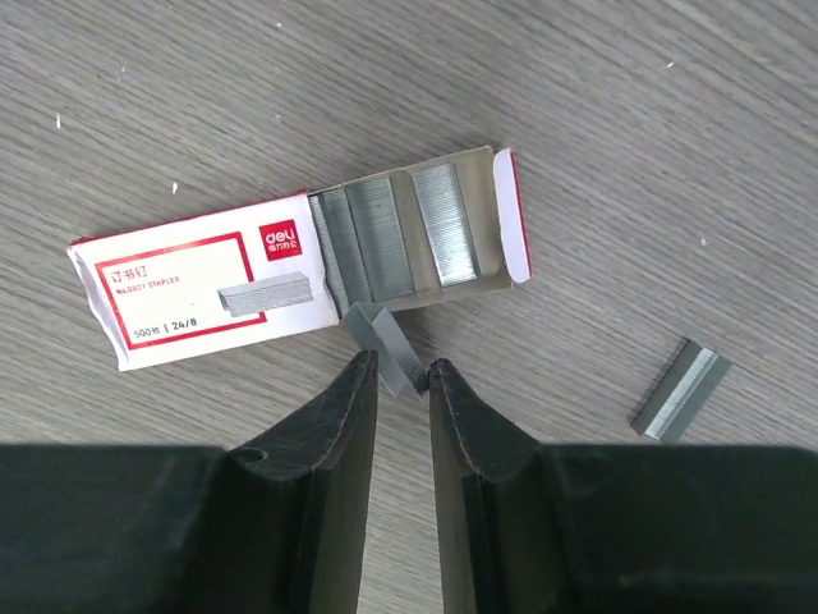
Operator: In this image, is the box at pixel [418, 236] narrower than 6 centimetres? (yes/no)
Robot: Yes.
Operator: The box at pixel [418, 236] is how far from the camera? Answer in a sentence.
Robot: That's 15.0 centimetres.
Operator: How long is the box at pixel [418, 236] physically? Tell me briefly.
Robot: Around 12.4 centimetres, longest side.
